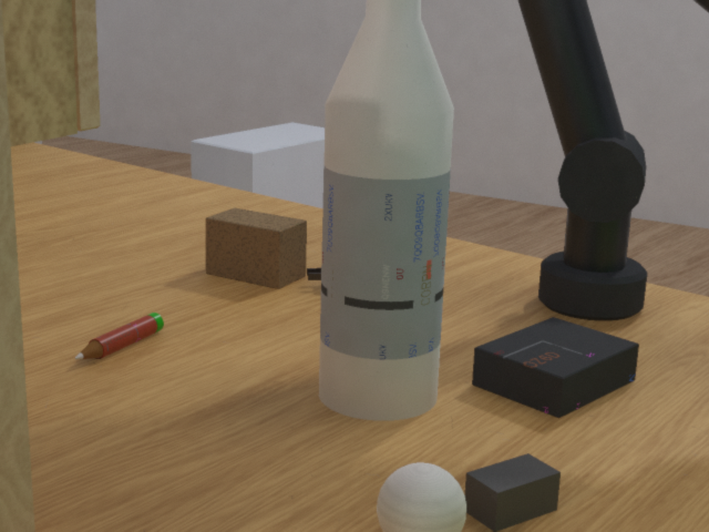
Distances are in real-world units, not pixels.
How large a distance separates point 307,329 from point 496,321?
0.483 ft

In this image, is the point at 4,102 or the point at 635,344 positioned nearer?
the point at 4,102

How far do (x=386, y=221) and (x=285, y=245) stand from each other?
0.276 m

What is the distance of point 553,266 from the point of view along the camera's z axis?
2.832ft

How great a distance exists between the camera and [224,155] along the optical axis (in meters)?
2.766

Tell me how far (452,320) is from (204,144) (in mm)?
2049

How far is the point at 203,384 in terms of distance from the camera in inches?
27.89

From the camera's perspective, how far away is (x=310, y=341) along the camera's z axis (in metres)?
0.787

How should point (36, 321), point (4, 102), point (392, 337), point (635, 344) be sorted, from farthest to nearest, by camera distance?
point (36, 321)
point (635, 344)
point (392, 337)
point (4, 102)

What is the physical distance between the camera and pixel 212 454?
61.4cm

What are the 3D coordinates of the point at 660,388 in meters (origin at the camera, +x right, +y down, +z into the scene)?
(0.202, 0.081, 0.727)

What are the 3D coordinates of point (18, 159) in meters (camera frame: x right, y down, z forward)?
(-0.421, -0.134, 1.353)

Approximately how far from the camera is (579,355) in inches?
27.73

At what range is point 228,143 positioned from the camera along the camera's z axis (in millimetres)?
2800

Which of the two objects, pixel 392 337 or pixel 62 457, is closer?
pixel 62 457

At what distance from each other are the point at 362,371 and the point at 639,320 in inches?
11.51

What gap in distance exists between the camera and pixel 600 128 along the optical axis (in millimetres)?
822
